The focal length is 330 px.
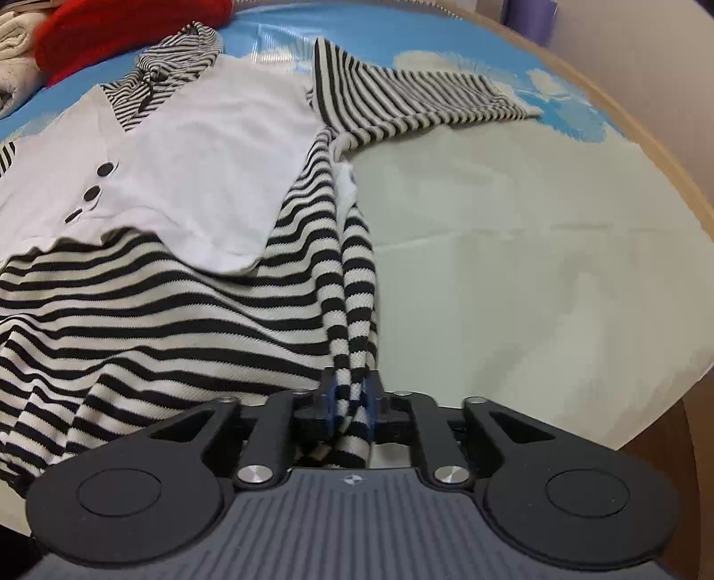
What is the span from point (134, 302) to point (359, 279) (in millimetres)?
142

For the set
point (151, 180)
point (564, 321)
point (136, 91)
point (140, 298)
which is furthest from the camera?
point (136, 91)

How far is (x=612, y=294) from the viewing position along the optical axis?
0.771ft

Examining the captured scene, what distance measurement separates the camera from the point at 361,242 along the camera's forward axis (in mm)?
198

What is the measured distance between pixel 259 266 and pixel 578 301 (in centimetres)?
24.3

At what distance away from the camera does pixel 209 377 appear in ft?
0.53

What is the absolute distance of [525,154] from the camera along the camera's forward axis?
33.5cm

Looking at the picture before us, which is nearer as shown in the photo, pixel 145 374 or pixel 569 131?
pixel 145 374

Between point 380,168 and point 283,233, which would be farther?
point 380,168

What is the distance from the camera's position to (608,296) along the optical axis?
0.23 meters

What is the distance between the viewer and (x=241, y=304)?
0.634 ft

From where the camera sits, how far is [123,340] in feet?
0.55

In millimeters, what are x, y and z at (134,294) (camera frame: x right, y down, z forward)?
(-139, -4, 181)

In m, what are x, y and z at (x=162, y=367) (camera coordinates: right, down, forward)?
(-0.105, 0.037, 0.161)

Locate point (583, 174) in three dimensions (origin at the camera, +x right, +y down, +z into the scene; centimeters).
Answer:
(29.7, -16.2, 33.5)

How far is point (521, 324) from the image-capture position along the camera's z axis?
0.21 meters

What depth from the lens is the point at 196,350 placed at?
169mm

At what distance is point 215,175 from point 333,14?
2.674 ft

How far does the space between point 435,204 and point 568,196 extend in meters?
0.18

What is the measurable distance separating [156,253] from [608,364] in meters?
0.33

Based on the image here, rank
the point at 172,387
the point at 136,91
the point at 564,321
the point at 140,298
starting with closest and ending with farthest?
the point at 172,387 → the point at 140,298 → the point at 564,321 → the point at 136,91

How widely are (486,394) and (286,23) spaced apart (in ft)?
2.87

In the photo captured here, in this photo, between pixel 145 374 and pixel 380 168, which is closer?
pixel 145 374
